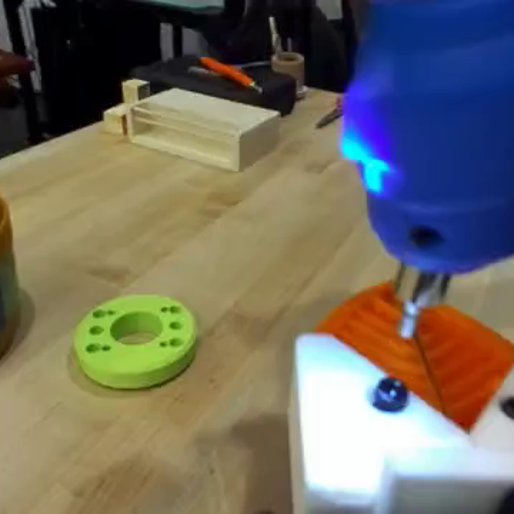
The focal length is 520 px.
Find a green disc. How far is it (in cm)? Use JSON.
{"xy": [124, 364], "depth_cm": 35.4}
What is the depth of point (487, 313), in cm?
46.3
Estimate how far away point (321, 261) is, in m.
0.51
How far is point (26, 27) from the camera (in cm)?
236.6
